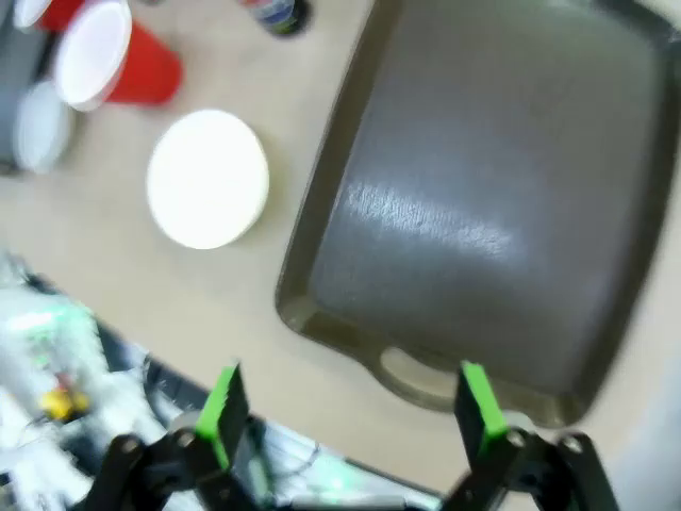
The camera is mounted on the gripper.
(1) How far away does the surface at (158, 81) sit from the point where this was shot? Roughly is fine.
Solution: Close to 32 cm.
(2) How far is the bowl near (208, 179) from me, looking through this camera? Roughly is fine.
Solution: 34 cm.
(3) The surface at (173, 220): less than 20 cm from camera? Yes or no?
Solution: no
